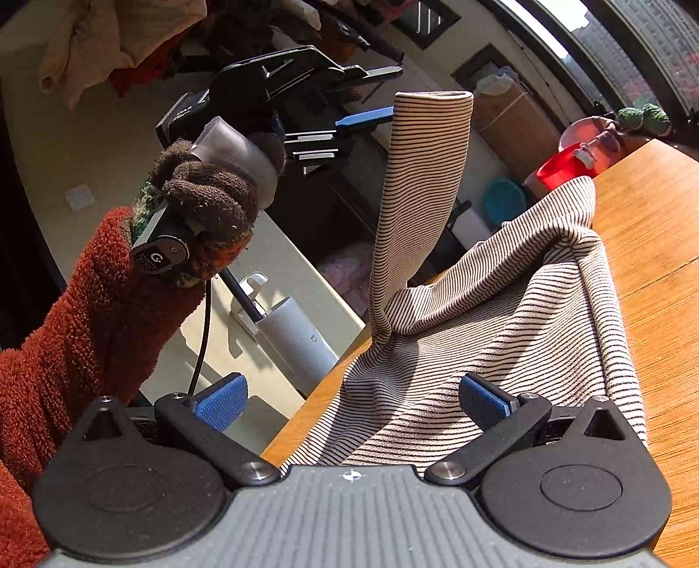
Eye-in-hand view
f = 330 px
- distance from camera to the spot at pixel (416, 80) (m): 2.09
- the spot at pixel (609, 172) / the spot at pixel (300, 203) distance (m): 1.95
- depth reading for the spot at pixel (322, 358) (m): 0.73
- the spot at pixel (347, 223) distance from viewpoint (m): 2.32
